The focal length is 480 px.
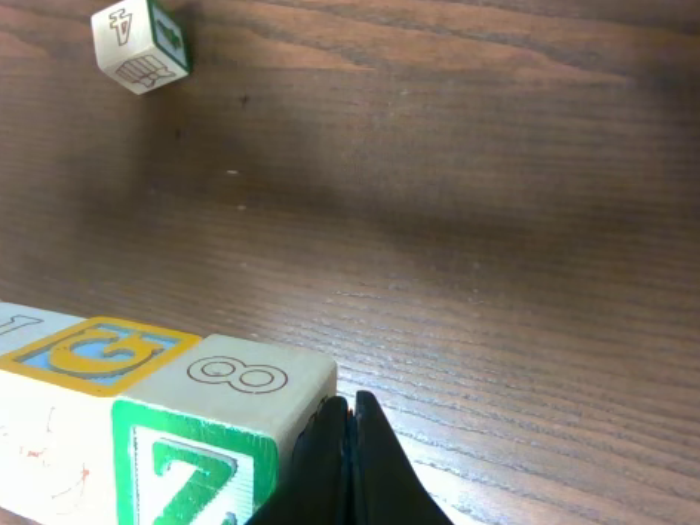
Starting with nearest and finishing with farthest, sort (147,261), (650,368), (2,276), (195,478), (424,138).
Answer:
(195,478), (650,368), (424,138), (147,261), (2,276)

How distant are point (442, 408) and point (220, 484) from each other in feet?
0.415

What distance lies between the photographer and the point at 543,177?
18.9cm

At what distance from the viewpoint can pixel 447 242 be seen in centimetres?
19.5

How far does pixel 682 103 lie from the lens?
180mm

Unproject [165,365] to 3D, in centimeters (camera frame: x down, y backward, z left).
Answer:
(2.0, -9.4, 3.6)

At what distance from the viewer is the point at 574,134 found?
18.8 centimetres

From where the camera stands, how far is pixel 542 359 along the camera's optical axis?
182mm

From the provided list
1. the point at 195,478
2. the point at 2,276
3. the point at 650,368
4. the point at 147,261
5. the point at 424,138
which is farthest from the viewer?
the point at 2,276

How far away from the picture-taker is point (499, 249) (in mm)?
190

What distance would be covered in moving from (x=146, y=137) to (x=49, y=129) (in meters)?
0.062

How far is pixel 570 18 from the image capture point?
0.633 feet

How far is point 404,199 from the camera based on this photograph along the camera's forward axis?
0.660ft

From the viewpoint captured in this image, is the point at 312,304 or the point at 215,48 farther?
the point at 215,48

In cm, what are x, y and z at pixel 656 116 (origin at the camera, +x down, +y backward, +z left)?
(-5.5, -18.1, -11.5)

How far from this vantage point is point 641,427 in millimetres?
171

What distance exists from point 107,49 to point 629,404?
25.7 centimetres

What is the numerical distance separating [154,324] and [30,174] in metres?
0.114

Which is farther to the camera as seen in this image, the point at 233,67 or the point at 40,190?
the point at 40,190

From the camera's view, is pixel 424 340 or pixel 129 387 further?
pixel 424 340

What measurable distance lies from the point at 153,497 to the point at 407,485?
0.153 ft

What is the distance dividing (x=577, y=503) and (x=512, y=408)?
38mm

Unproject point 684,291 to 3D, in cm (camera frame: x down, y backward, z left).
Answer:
(1.0, -17.3, -11.9)
